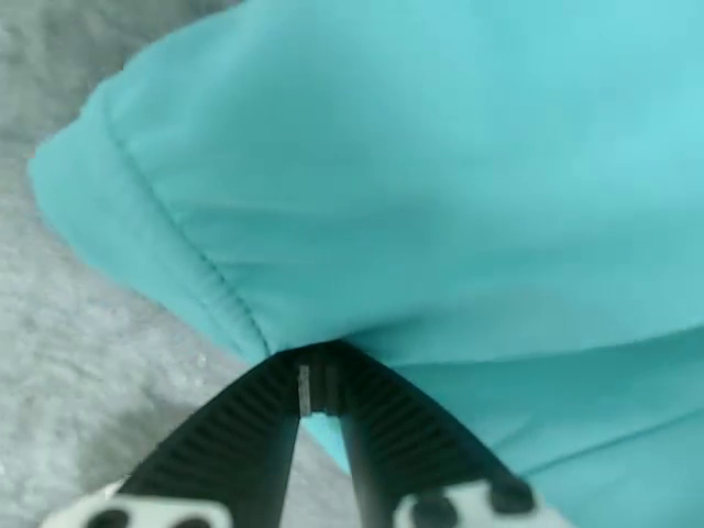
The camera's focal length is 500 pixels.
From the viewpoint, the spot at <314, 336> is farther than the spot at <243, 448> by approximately 3.2 centimeters.
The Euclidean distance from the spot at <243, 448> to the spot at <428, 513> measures 3.6 centimeters.
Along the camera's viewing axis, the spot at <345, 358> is 12.0 centimeters out.
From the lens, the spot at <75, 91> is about 10.6 centimeters away.
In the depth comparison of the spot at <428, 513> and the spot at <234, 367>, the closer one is the spot at <428, 513>.
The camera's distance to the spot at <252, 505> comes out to 8.0 centimeters.
